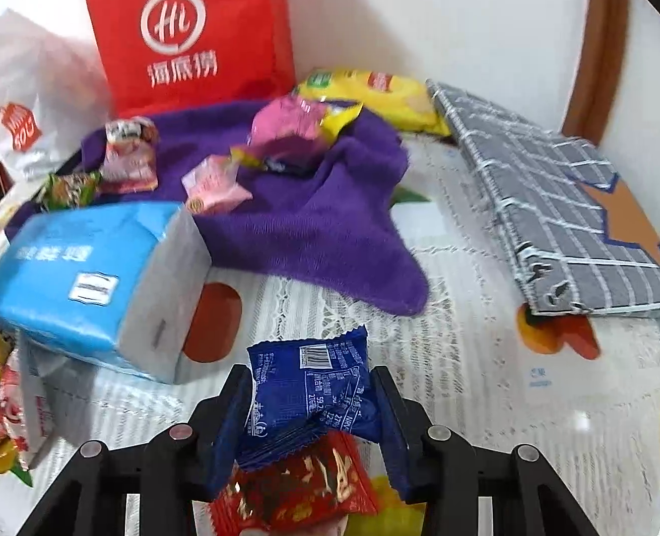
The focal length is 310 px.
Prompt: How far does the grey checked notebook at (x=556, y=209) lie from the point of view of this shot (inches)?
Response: Roughly 8.4 inches from the viewpoint.

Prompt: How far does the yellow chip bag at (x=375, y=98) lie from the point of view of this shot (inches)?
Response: Roughly 12.3 inches from the viewpoint.

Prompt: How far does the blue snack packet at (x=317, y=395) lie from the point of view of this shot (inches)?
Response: Roughly 3.9 inches from the viewpoint.

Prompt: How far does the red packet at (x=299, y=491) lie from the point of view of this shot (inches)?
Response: Roughly 3.7 inches from the viewpoint.

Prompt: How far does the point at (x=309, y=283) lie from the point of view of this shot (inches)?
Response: Roughly 7.2 inches from the viewpoint.

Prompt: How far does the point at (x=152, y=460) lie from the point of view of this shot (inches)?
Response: Roughly 2.2 inches from the viewpoint.

